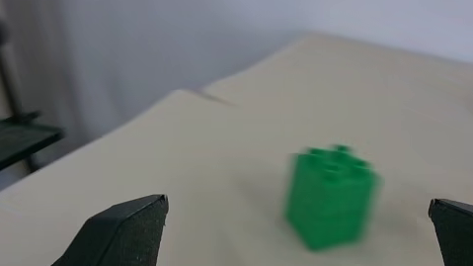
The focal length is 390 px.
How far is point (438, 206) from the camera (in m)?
0.10
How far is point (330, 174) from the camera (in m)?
0.19
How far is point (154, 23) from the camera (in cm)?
79.4
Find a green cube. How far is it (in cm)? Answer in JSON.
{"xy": [331, 197], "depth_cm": 19.1}
